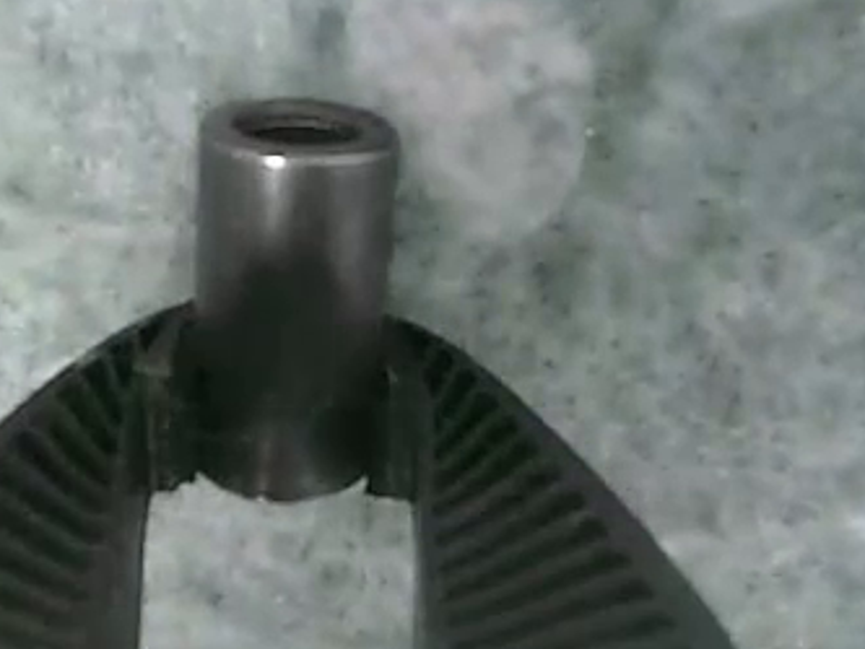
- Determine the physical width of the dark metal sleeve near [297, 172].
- Somewhere near 0.7 in.
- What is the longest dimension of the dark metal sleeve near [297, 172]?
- Looks like 1.6 in.
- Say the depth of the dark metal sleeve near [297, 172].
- 4.2 in from the camera.
